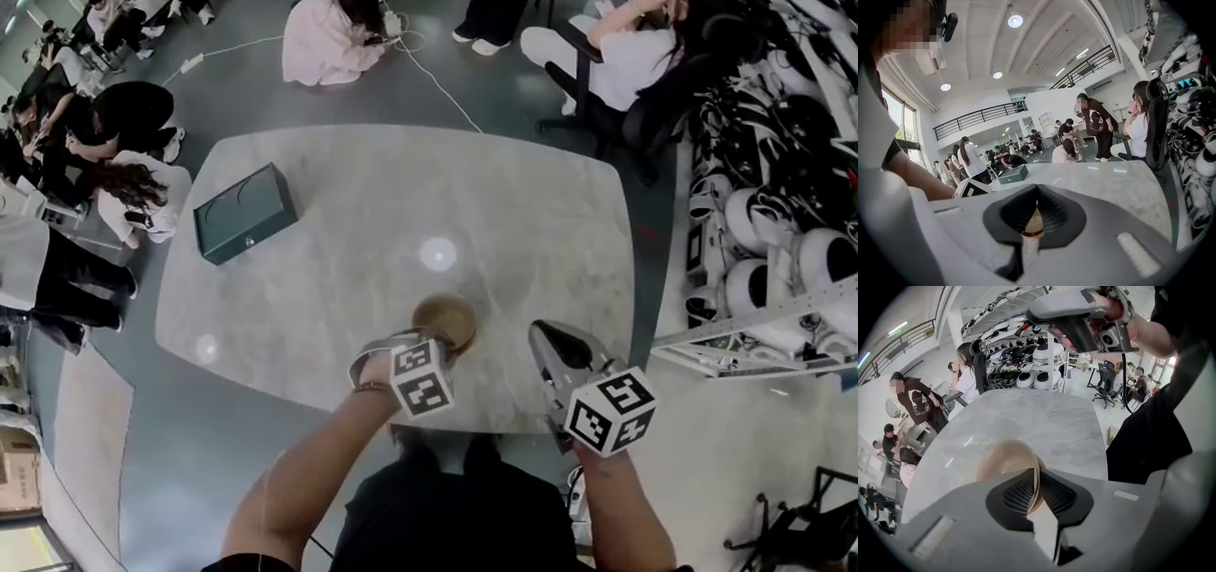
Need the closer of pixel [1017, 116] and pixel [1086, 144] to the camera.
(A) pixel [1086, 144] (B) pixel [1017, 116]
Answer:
A
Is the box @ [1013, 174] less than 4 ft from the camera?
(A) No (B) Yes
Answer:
B
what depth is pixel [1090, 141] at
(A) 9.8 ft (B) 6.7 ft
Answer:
A
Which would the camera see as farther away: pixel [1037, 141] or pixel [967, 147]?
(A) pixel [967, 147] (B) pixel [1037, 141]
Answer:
B
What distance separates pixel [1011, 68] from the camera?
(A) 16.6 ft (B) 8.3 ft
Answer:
A
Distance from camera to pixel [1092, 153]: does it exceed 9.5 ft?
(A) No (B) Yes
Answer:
A
